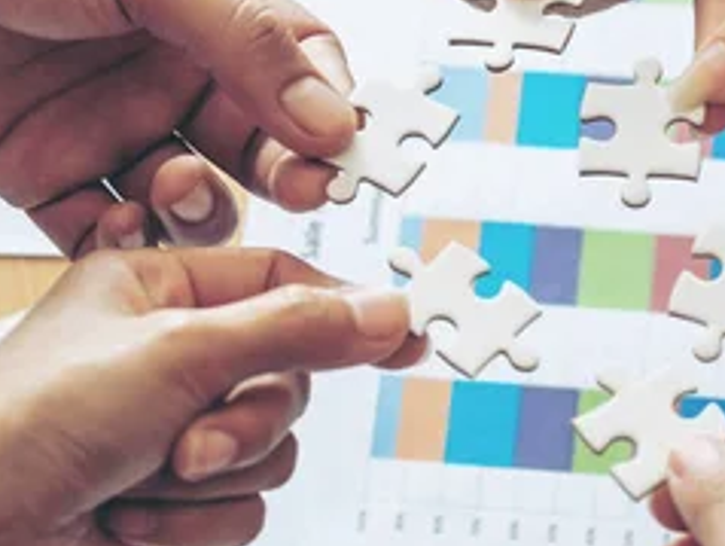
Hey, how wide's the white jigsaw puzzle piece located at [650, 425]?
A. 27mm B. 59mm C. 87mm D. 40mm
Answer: D
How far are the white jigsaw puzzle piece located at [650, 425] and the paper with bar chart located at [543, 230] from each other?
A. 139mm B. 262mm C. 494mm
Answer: A
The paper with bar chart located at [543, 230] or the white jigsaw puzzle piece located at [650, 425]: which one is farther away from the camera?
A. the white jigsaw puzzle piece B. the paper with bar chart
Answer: B
